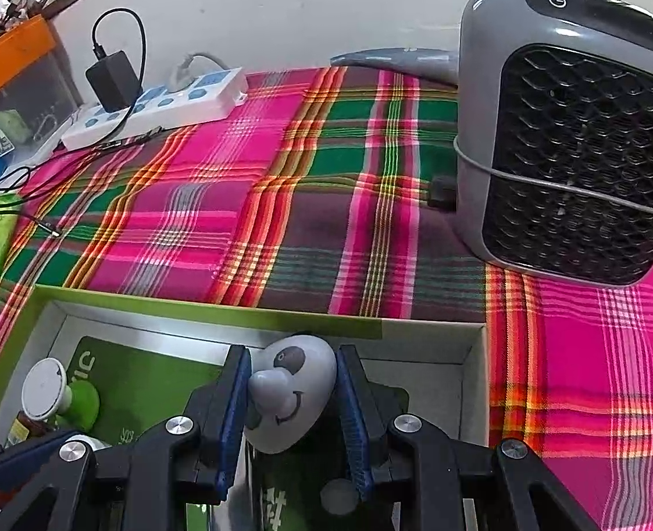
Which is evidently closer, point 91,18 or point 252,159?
point 252,159

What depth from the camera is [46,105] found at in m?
0.427

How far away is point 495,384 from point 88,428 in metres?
0.193

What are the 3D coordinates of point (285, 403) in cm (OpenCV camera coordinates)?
(-1.2, 4.3, 10.5)

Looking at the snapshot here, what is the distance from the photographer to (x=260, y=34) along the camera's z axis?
0.425 metres

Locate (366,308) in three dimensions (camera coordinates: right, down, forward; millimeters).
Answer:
(19, 20, 168)

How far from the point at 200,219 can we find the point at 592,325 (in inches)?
9.30

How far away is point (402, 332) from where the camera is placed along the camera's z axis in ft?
0.410

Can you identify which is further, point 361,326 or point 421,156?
point 421,156

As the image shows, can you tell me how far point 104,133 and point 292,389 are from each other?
38.3cm

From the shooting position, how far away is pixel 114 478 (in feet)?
0.187

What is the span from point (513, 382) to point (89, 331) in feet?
0.740

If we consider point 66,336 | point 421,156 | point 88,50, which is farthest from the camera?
point 88,50

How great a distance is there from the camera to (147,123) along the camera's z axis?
0.321 meters

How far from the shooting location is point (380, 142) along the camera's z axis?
0.245m

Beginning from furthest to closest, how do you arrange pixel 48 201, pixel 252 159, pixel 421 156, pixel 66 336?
pixel 48 201 > pixel 252 159 > pixel 421 156 > pixel 66 336

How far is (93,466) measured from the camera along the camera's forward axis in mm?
57

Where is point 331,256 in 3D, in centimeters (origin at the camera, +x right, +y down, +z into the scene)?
(0.3, -0.5, 18.9)

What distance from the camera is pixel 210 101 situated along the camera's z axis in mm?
296

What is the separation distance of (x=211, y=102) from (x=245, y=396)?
288mm

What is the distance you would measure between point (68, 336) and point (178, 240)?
9.7cm

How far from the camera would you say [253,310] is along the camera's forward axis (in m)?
0.132

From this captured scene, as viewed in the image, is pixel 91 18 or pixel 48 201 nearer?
pixel 48 201
